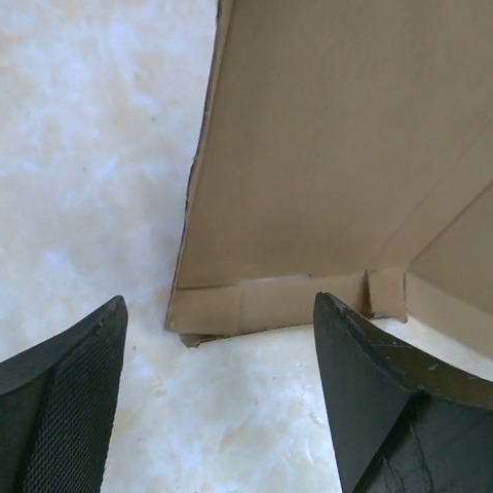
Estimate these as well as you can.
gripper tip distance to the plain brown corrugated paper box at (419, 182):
0.134 m
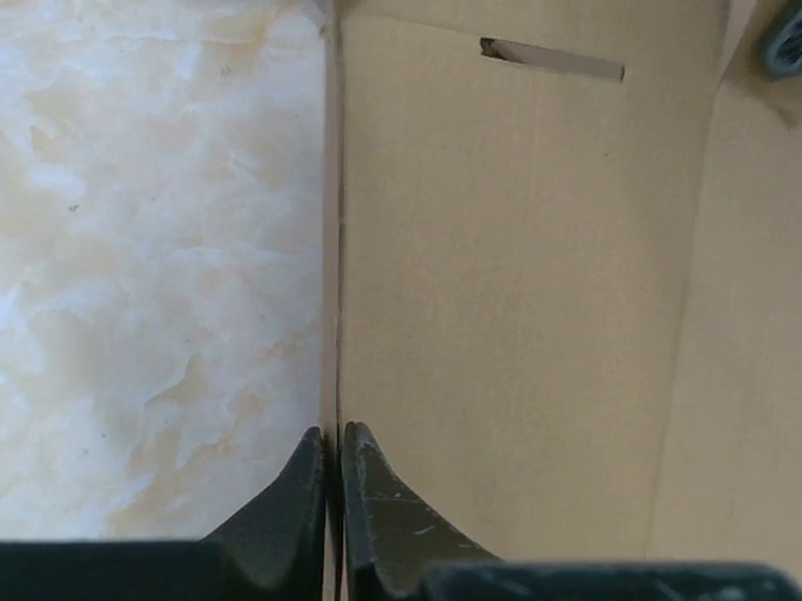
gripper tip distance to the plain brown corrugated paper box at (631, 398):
0.121 m
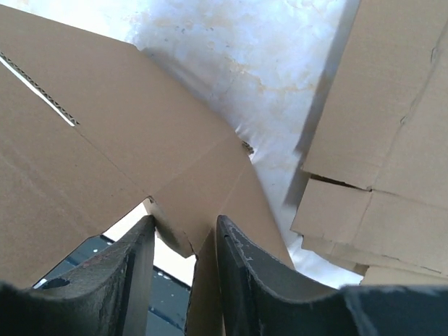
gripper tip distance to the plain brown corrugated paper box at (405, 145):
0.217 m
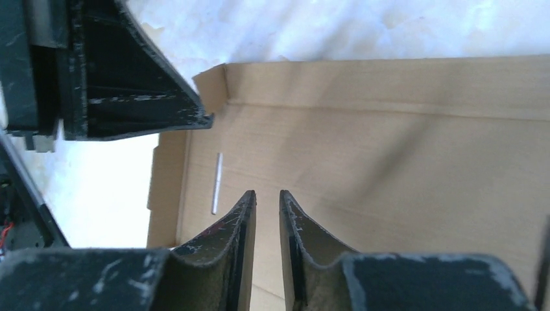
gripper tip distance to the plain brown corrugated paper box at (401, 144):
0.086 m
